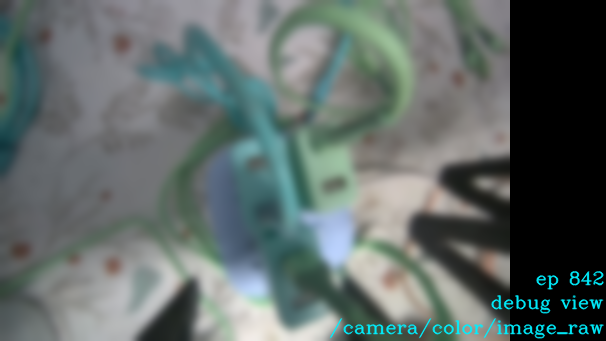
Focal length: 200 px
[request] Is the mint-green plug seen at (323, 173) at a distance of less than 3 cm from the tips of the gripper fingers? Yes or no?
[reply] No.
